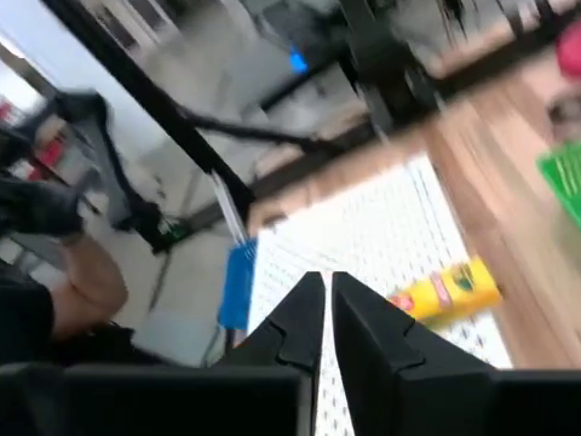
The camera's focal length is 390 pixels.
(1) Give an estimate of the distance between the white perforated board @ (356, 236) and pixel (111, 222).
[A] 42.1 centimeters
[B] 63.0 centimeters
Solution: B
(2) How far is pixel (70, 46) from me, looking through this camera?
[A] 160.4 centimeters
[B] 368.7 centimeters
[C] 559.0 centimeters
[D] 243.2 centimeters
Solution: B
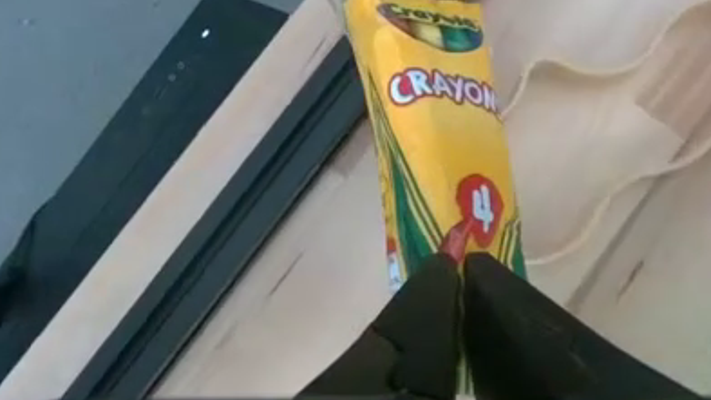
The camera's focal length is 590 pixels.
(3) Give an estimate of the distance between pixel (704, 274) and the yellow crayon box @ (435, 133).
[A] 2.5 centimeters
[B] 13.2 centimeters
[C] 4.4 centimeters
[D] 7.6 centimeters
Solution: B
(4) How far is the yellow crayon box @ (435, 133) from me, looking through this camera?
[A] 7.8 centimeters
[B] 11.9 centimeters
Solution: B
